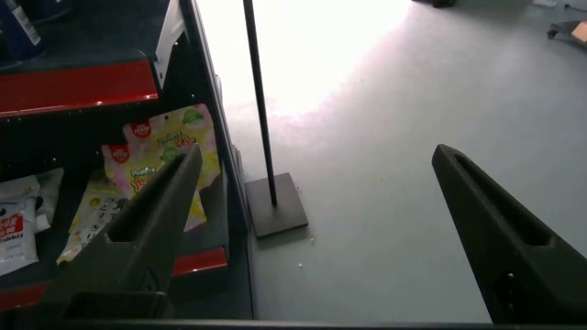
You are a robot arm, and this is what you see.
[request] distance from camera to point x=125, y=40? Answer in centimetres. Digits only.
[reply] 34.5
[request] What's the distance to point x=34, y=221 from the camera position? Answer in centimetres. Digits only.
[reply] 63.4
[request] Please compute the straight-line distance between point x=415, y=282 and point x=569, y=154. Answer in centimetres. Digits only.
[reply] 127.2
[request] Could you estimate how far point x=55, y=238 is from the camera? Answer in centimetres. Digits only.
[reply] 63.8
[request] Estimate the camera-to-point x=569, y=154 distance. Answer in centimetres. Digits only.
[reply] 166.9
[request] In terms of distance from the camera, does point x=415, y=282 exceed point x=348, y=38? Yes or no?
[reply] No.
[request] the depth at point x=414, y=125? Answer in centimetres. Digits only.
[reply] 174.2
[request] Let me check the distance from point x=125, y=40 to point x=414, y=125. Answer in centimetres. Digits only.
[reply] 166.2
